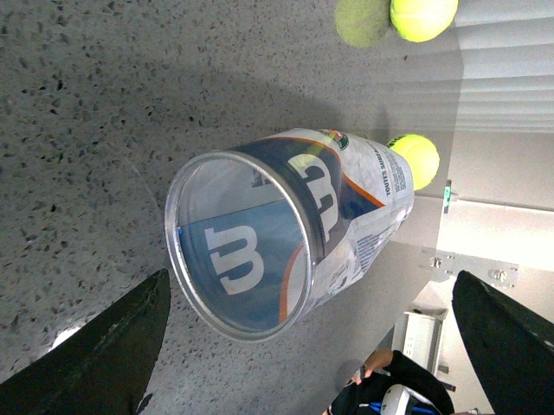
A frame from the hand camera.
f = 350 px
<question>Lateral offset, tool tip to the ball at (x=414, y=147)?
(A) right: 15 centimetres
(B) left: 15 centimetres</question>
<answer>A</answer>
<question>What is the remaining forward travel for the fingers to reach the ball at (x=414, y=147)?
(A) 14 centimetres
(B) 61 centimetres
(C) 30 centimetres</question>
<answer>C</answer>
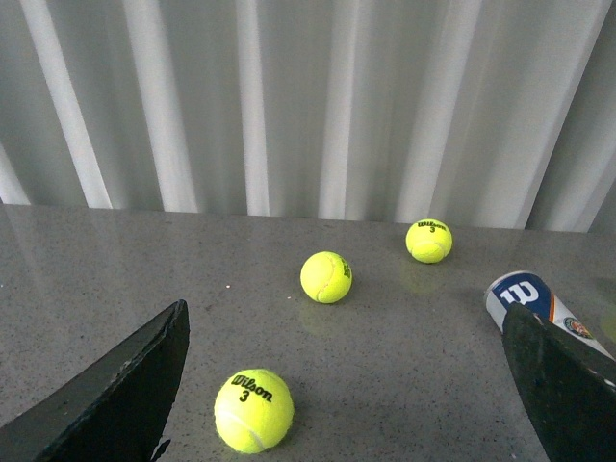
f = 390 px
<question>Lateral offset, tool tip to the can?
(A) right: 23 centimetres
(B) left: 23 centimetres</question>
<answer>A</answer>
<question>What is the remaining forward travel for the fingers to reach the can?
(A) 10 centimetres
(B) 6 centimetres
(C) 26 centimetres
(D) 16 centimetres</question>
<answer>C</answer>
